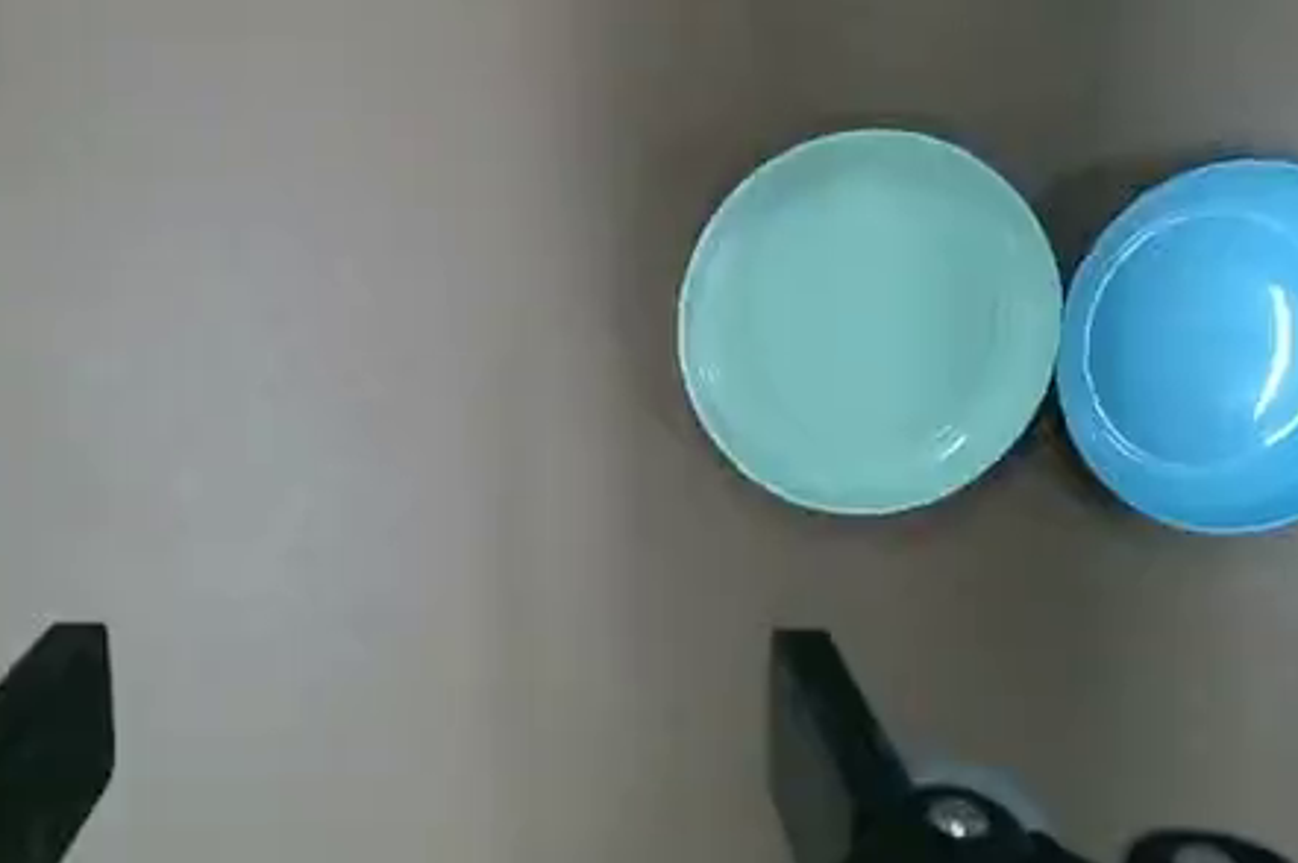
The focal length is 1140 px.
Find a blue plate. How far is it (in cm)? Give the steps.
Position in the image: (1243, 318)
Edges: (1240, 162), (1240, 532)
Size in pixels = 532 - 162 = 370 px
Physical size ≈ 19.7 cm
Depth = focal length × physical size / size in pixels = 1140 × 19.7 / 370 = 60.7 cm
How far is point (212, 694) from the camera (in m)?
0.619
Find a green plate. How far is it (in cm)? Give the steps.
Position in the image: (870, 303)
Edges: (731, 460), (1005, 186)
Size in pixels = √((1005 - 731)² + (460 - 186)²) = 387 px
Physical size ≈ 19.9 cm
Depth = focal length × physical size / size in pixels = 1140 × 19.9 / 387 = 58.6 cm
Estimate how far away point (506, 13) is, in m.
0.591
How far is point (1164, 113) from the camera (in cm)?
60.7
